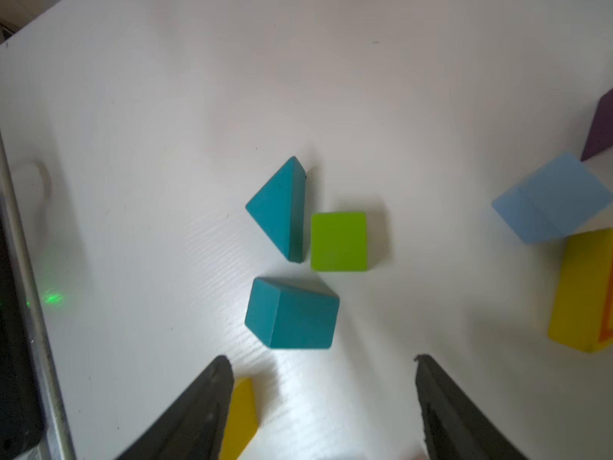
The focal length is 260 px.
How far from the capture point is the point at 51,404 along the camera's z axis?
0.18 meters

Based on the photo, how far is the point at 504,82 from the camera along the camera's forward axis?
157 mm

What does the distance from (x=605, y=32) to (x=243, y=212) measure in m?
0.26

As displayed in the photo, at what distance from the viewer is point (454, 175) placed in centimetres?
15.4

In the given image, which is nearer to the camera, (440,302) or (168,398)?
(440,302)

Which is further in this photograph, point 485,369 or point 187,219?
point 187,219

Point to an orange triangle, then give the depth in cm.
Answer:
[602, 290], 11.2 cm

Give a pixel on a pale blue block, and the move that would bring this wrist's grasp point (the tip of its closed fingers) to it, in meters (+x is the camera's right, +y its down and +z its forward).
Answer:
[551, 199], offset (0.115, -0.063, 0.025)

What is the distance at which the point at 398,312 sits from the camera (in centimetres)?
14.9

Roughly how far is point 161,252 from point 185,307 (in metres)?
0.04

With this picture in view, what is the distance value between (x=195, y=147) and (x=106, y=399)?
170 mm

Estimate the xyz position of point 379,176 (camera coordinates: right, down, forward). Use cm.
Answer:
(4.7, -3.2, 16.4)

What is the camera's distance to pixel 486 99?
158mm

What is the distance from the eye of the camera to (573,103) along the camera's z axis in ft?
0.48

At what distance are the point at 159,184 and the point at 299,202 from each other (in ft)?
0.37

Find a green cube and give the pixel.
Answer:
(338, 240)

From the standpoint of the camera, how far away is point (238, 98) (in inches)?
7.61

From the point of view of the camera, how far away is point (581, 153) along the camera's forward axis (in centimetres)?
14.3

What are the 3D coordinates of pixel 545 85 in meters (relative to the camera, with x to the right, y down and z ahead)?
(0.149, -0.084, 0.152)

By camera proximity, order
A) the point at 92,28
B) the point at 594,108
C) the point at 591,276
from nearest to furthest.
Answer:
the point at 591,276, the point at 594,108, the point at 92,28
